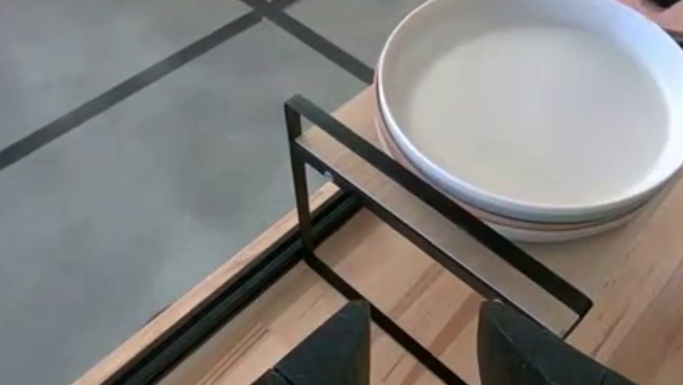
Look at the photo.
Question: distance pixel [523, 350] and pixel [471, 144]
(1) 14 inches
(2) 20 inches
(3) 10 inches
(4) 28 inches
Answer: 3

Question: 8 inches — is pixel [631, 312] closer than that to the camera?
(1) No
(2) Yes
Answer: 1

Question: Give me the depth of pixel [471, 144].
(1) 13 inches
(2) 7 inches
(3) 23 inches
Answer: 1

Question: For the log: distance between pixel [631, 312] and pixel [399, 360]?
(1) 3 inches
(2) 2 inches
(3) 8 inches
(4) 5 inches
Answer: 3

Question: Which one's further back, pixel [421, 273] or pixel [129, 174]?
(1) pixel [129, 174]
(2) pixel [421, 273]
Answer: 1

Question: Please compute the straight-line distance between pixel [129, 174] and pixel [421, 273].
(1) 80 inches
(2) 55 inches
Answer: 2

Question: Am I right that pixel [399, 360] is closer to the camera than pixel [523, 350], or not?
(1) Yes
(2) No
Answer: 2

